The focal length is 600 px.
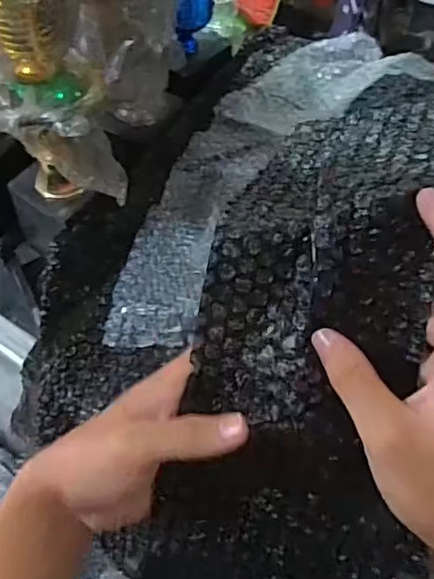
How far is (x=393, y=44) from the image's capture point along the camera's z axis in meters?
1.95

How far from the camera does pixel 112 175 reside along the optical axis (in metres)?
0.49

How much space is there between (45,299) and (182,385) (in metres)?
0.21

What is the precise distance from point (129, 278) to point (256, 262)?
0.683 ft

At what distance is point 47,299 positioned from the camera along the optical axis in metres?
0.51

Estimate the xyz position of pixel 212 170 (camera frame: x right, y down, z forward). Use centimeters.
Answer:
(-0.5, -11.9, 58.8)

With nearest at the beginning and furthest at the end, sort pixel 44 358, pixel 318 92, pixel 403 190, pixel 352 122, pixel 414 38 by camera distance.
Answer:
pixel 403 190 → pixel 352 122 → pixel 44 358 → pixel 318 92 → pixel 414 38

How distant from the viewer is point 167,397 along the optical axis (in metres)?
0.35

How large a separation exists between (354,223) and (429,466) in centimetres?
12.2

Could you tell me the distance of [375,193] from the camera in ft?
1.07

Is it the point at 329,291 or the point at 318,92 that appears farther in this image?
the point at 318,92

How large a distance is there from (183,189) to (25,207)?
0.499 feet

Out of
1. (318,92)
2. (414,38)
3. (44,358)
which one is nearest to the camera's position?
(44,358)

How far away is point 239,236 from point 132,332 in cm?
20.2

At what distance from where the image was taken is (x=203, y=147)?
1.955ft

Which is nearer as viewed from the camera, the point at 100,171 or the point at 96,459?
the point at 96,459

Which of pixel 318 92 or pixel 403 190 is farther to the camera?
pixel 318 92

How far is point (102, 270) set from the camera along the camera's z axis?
54.0 centimetres

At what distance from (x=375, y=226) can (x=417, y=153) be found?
0.222ft

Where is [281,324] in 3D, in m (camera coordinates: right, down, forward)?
(0.035, 0.018, 0.348)

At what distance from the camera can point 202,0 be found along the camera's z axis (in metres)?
0.58

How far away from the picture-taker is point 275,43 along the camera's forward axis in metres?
0.71

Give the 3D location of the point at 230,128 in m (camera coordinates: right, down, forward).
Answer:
(0.013, -0.169, 0.618)
